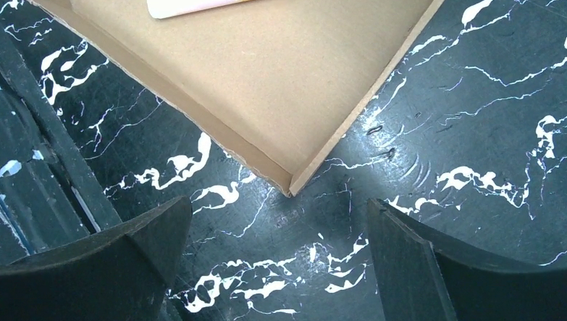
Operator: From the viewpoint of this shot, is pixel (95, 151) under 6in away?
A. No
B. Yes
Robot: A
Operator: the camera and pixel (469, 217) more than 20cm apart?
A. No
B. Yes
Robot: B
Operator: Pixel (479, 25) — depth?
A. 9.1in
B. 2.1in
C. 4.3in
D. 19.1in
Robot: A
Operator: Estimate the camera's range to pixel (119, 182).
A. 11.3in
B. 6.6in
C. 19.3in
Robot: A
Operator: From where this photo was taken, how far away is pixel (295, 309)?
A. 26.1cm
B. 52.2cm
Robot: A
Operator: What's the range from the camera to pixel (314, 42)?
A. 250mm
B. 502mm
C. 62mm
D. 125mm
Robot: A
